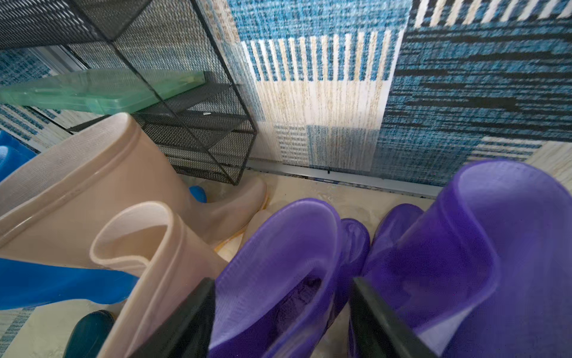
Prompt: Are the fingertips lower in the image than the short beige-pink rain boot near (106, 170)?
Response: yes

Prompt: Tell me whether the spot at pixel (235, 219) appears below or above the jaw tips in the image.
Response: above

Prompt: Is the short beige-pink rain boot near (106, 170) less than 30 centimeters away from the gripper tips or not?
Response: yes

